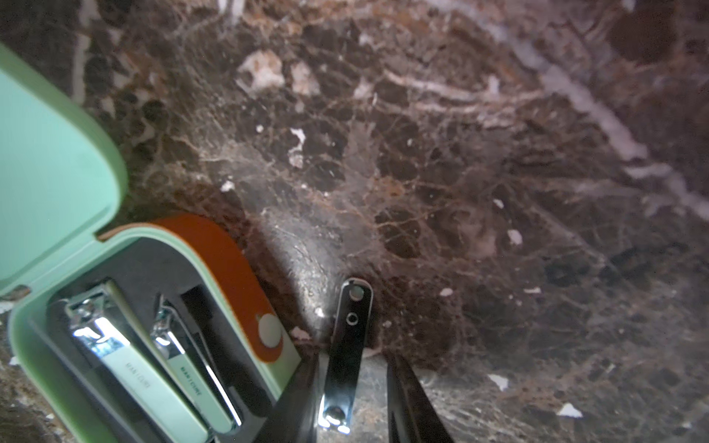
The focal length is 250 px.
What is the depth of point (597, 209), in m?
0.079
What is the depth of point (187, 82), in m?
0.089
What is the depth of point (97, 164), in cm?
7.0
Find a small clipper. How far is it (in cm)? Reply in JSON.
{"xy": [173, 340], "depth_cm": 9.6}
